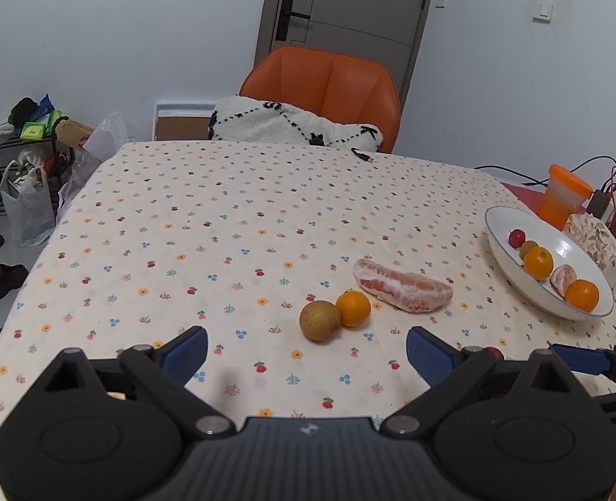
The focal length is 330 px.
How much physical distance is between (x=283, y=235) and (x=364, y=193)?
0.505 ft

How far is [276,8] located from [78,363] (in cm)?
169.1

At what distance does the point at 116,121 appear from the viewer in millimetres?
1215

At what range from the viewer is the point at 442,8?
124.3 cm

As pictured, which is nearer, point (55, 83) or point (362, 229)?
point (362, 229)

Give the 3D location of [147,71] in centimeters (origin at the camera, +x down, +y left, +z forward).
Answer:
(-89.0, 79.6, 129.1)

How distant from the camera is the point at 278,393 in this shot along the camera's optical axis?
0.575 feet

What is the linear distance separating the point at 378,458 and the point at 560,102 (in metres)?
1.240

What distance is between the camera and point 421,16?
1382 mm

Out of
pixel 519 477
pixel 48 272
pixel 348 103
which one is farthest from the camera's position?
pixel 348 103

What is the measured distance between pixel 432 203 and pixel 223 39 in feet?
4.697

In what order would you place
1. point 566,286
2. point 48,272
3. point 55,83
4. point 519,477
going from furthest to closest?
1. point 55,83
2. point 566,286
3. point 48,272
4. point 519,477

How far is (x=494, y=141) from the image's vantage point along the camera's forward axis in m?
1.111

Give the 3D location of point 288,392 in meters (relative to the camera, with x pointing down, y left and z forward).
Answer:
(0.083, 0.011, 0.177)

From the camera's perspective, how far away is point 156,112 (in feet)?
4.623

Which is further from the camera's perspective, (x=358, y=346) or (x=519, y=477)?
(x=358, y=346)

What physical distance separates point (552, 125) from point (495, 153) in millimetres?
303

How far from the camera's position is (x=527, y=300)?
0.284 meters

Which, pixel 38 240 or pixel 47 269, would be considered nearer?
pixel 47 269

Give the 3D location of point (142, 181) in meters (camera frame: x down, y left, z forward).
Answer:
(-0.082, 0.196, 0.342)

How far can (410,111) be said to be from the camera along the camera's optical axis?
166.2 centimetres

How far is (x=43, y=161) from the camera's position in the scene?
1198 mm

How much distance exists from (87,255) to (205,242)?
10.8 centimetres
